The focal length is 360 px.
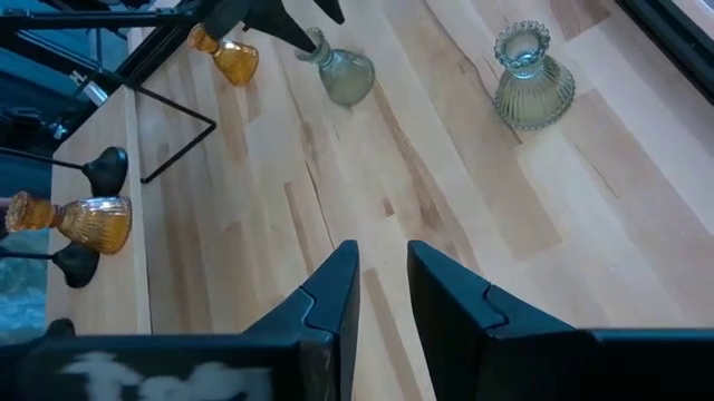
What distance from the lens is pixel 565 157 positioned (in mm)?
323

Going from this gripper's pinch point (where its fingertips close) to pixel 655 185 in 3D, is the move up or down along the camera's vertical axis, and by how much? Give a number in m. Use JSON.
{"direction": "up", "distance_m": 0.029}

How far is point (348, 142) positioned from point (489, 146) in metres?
0.169

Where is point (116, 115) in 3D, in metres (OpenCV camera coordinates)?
(-0.312, -0.109, 0.467)

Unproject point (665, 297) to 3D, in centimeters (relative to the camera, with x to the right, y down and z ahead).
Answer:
(23.4, 7.5, 26.8)

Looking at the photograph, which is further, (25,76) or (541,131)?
(25,76)

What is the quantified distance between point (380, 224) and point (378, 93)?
163 mm

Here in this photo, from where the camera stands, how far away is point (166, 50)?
725 mm

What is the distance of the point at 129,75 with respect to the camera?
772 millimetres

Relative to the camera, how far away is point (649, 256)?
0.278 m

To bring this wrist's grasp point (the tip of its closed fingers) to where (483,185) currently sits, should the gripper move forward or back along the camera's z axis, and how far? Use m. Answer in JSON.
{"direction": "forward", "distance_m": 0.246}

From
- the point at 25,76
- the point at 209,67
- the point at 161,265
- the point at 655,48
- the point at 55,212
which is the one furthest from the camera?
the point at 25,76

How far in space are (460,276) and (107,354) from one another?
2.58 inches

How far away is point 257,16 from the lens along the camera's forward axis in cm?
35.2

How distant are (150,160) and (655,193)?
29.51 inches

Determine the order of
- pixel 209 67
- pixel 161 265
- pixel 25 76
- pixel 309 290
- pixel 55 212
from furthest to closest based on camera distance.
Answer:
pixel 25 76, pixel 209 67, pixel 161 265, pixel 55 212, pixel 309 290

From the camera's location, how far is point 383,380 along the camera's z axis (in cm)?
36.4

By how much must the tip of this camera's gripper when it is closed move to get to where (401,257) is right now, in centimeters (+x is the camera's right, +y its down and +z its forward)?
(3.8, 4.5, 27.5)

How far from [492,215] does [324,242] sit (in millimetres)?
196

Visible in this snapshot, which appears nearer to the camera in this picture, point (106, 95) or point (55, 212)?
point (55, 212)

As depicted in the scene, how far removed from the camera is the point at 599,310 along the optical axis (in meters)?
0.287

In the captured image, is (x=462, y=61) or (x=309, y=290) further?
(x=462, y=61)

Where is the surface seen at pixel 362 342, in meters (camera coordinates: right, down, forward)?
(0.008, 0.155, 0.385)

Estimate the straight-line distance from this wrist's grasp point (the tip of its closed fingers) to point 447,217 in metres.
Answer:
0.271

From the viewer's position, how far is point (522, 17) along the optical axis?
0.370 metres

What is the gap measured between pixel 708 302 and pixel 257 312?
0.442 meters

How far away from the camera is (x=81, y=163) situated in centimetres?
49.2
